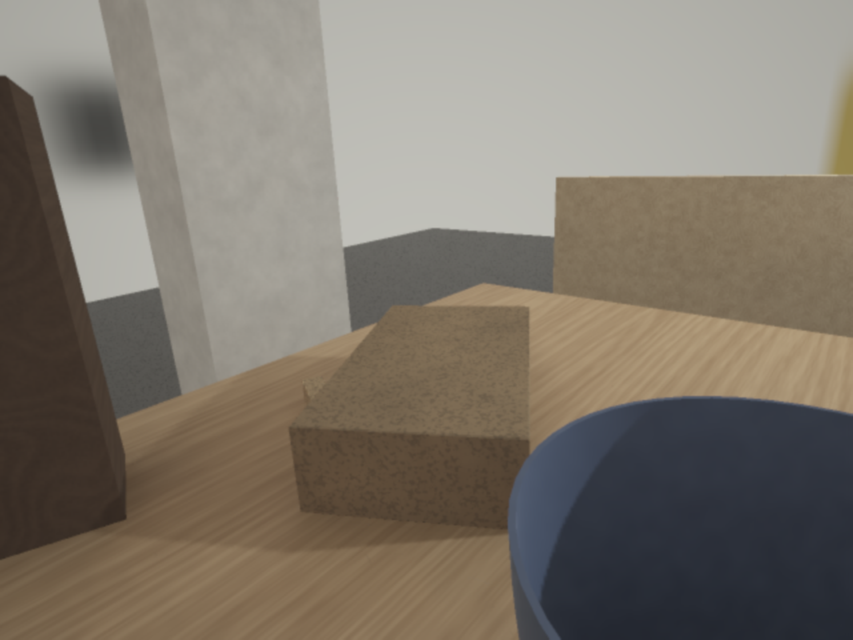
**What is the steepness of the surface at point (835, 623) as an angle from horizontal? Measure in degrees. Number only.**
78

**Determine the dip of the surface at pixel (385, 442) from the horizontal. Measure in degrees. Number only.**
90

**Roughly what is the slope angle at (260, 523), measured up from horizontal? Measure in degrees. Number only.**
0

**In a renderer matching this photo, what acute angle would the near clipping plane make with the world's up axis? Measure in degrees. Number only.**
18

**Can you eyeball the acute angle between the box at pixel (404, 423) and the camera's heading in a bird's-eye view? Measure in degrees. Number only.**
11

